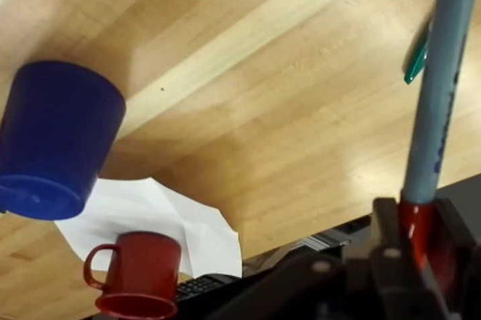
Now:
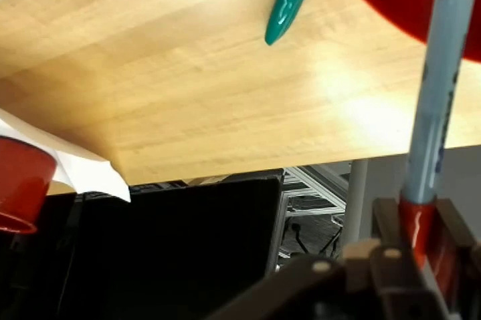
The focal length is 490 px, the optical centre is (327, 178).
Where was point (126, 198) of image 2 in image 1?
[238, 274]
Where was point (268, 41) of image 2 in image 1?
[407, 80]
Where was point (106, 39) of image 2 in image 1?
[265, 111]
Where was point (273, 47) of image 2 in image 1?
[411, 85]
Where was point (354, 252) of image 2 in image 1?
on the gripper
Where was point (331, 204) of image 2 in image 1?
hidden
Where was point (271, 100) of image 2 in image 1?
[395, 137]
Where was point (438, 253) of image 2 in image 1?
on the gripper
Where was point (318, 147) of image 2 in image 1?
hidden
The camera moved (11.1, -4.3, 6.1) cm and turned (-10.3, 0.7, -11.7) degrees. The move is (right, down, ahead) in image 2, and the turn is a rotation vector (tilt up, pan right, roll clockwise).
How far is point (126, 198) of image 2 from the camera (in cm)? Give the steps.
Match in image 1: (238, 274)
Lens distortion: small
With the camera's turn undone = (238, 274) rotated by (10.3, -0.7, 11.7) degrees = (225, 165)
Disparity in x = 225 - 126 = 99 px
Pixels from centre = 225 - 327 = -102 px
Depth = (focal length × move right - pixels from centre × move ahead) / disparity = (490 × 11.1 - (-102) × 6.1) / 99 = (5439 - (-622.2)) / 99 = 6061.2 / 99 = 61.2 cm
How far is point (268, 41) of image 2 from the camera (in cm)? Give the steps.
Match in image 1: (407, 80)
Lens distortion: small
With the camera's turn undone = (407, 80) rotated by (10.3, -0.7, 11.7) degrees = (433, 4)
Disparity in x = 433 - 268 = 165 px
Pixels from centre = 433 - 327 = 106 px
Depth = (focal length × move right - pixels from centre × move ahead) / disparity = (490 × 11.1 - 106 × 6.1) / 165 = (5439 - 646.6) / 165 = 4792.4 / 165 = 29.0 cm
